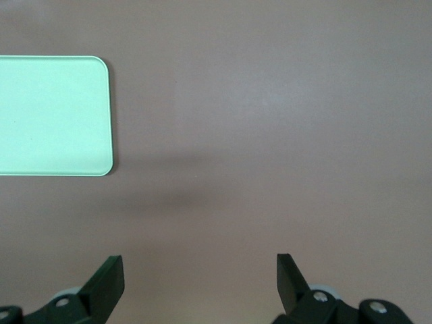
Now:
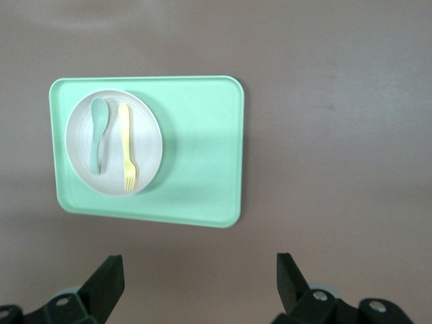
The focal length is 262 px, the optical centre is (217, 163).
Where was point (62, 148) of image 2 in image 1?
out of view
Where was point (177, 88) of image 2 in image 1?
[57, 66]
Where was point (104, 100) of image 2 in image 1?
out of view
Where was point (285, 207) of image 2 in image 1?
[147, 156]
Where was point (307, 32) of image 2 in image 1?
[151, 24]
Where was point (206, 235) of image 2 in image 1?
[90, 184]
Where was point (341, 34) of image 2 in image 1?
[175, 26]
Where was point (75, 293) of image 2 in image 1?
on the gripper
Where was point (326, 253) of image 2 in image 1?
[180, 190]
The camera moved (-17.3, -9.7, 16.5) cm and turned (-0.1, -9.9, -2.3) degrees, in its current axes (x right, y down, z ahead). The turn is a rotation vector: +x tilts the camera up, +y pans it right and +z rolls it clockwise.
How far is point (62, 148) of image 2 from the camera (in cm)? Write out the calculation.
In image 1: out of view, so can't triangulate
Estimated depth ≈ 52.7 cm
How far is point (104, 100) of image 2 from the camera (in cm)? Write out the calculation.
In image 1: out of view, so can't triangulate
Estimated depth ≈ 47.3 cm
